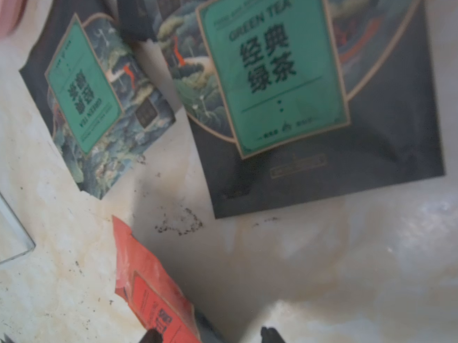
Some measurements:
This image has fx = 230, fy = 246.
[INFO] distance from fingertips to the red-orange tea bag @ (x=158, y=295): 3 centimetres
